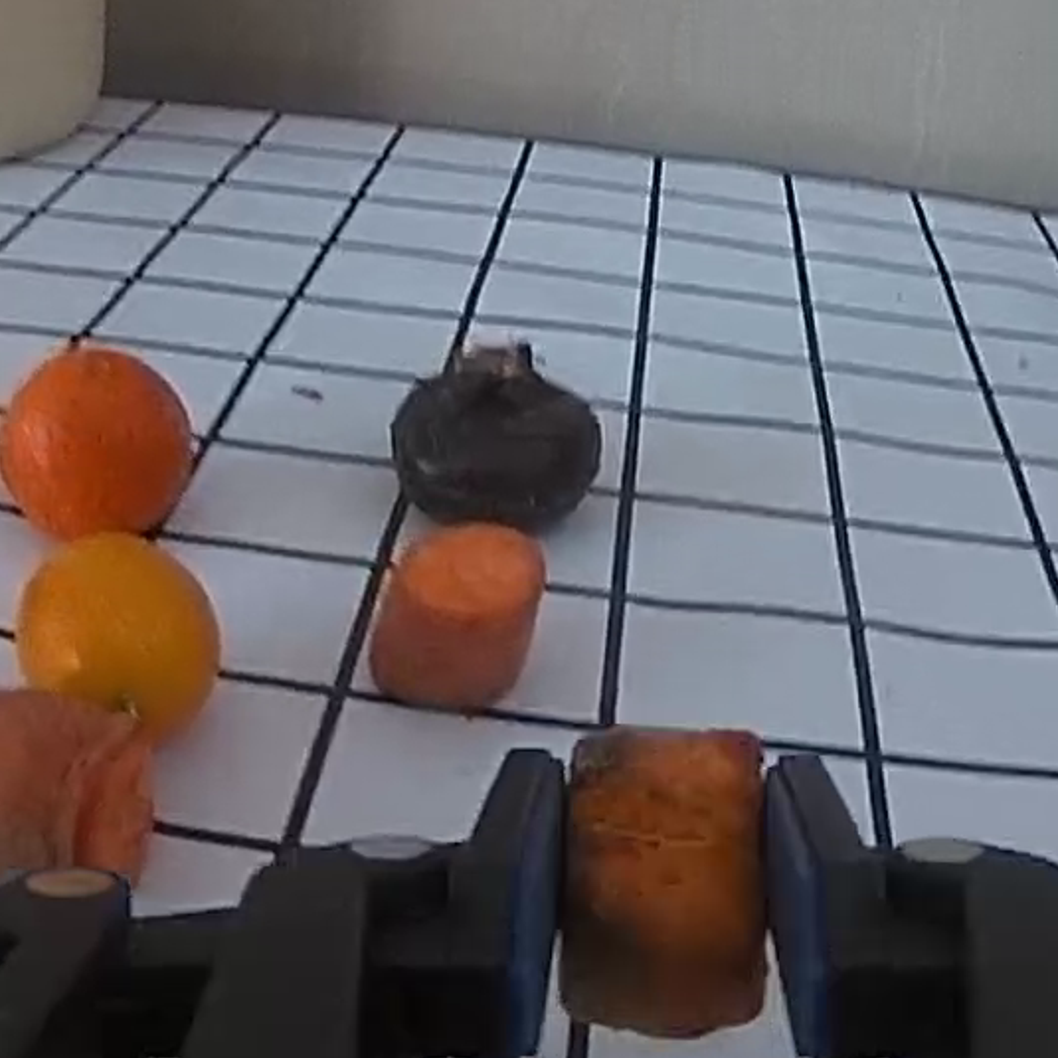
(1) Say someone nudges the large round orange mandarin near x=89, y=438 straight away from the middle of the picture. Would it slide right or left?
Solution: left
(2) Suppose the orange fruit near x=111, y=616 gets carried past the browned carrot chunk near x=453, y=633 to its far side. Would it go left or right across the image?
Solution: right
(3) If this photo were mirrored horizontally, would the orange fruit near x=111, y=616 appear to the right or left of the browned carrot chunk?
Solution: right
(4) Which way would a fan aimed from the dark shrivelled fruit near x=485, y=438 at the large round orange mandarin near x=89, y=438 push the air, right or left as seen by the camera?
Solution: left
